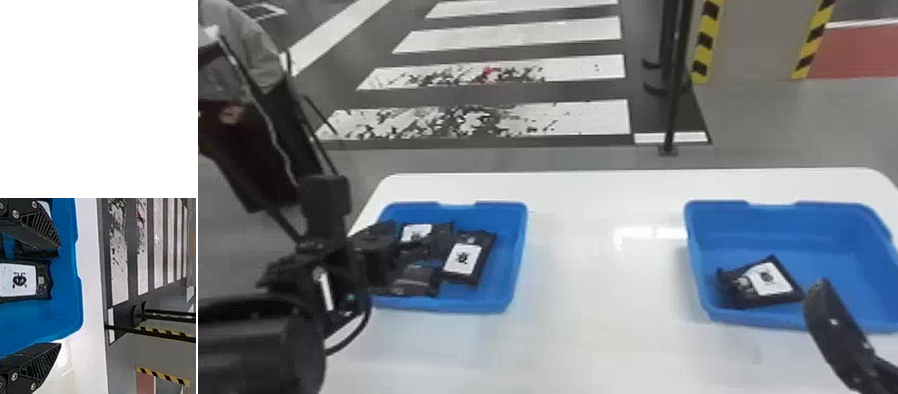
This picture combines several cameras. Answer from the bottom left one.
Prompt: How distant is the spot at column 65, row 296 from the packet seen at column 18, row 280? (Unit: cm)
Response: 10.8cm

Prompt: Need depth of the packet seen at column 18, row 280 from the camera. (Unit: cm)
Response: 34.2cm

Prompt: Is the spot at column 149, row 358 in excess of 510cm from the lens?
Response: no

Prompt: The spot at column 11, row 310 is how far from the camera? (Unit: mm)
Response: 375mm

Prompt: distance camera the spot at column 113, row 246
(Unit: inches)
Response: 80.0in

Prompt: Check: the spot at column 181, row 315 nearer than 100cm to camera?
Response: no

